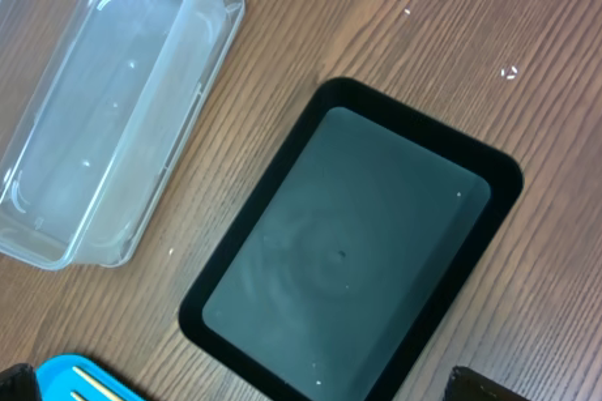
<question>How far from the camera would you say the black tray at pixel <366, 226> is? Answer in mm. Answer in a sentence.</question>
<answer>From where the picture was taken, the black tray at pixel <366, 226> is about 386 mm away.</answer>
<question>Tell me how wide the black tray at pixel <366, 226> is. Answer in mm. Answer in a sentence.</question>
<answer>The black tray at pixel <366, 226> measures 200 mm across.</answer>
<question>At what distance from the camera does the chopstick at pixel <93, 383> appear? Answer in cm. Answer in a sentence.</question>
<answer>Along the camera's viewing axis, the chopstick at pixel <93, 383> is 41.4 cm out.</answer>
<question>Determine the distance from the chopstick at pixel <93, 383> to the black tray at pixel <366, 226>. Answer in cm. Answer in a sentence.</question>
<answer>The distance separating the chopstick at pixel <93, 383> and the black tray at pixel <366, 226> is roughly 30.2 cm.</answer>
